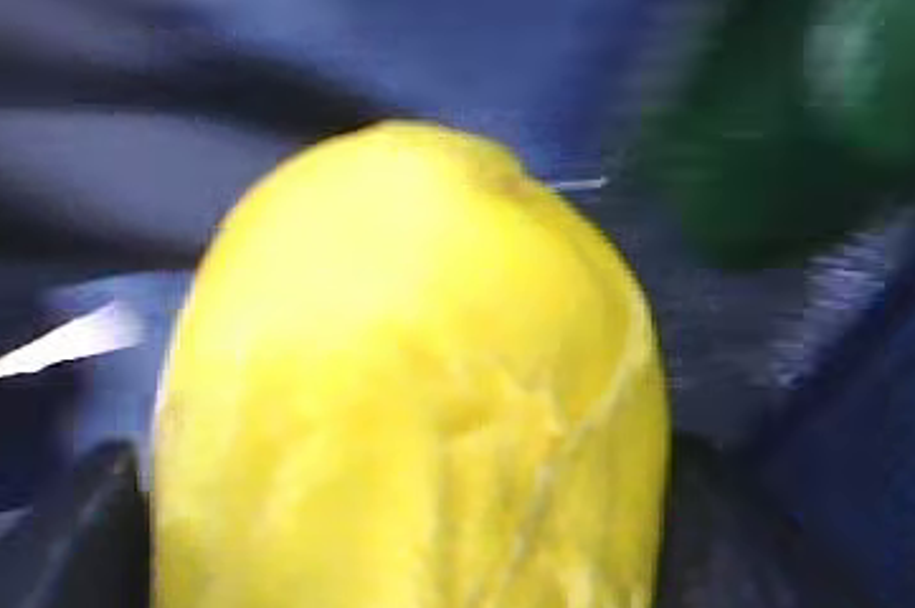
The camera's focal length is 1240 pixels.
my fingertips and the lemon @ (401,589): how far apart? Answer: Something like 2.7 cm.
